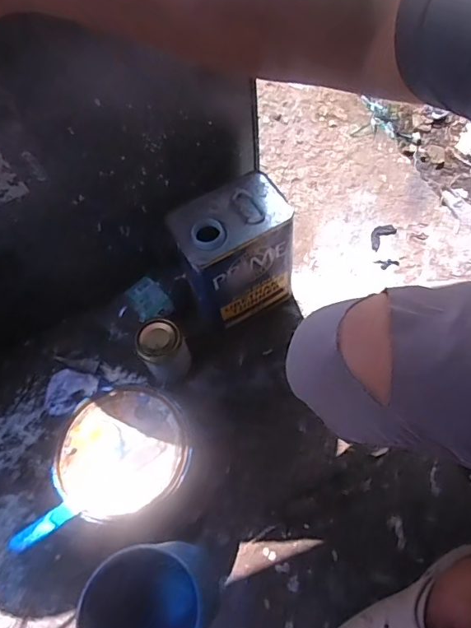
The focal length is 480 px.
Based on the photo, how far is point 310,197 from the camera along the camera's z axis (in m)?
0.998

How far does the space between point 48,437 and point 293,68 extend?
71.0 centimetres

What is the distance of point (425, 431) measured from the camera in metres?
0.472

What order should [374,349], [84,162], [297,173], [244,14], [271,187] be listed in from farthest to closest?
[297,173] > [271,187] > [84,162] > [374,349] > [244,14]

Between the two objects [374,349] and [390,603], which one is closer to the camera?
[374,349]

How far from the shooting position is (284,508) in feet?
2.521

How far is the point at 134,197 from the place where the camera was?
0.695 m

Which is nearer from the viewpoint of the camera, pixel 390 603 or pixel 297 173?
pixel 390 603

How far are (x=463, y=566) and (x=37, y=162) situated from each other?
779 millimetres

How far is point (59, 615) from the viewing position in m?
0.735

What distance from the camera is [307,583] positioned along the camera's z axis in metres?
0.722

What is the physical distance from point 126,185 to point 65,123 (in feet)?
0.417

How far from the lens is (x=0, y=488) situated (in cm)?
80.8

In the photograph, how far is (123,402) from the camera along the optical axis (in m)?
0.630

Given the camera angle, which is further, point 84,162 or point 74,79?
point 84,162

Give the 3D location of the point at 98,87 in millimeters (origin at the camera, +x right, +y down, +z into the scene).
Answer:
(-143, -243, 534)

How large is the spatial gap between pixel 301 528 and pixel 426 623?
0.213 m

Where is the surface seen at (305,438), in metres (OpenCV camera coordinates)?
(0.121, 0.208, 0.802)

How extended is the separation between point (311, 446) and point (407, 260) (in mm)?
410

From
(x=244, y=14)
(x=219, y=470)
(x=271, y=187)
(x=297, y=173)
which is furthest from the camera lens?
(x=297, y=173)

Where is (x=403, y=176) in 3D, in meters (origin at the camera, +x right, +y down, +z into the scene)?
(0.372, -0.301, 1.012)

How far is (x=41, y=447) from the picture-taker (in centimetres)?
83.8

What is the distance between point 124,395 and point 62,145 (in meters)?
0.307
